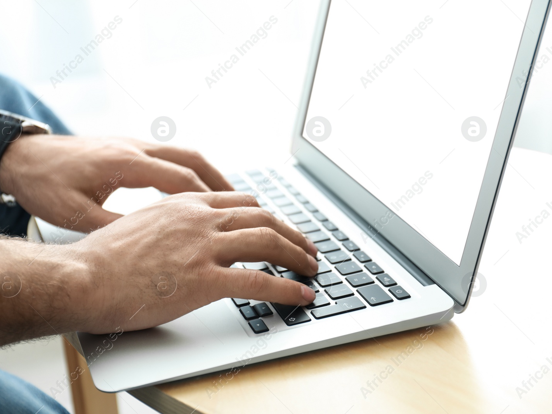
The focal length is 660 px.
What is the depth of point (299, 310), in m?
0.430
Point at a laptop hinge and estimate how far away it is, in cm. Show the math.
Pixel: (369, 230)
Opposite edges: (296, 164), (434, 283)
Size in pixels = sqrt((434 - 296)^2 + (283 - 164)^2) = 182 px
True size ≈ 14.2 cm
Depth = focal length * true size / size in pixels = 660 * 14.2 / 182 = 51.5 cm
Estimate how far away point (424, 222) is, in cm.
47.4
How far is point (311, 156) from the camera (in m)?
0.616
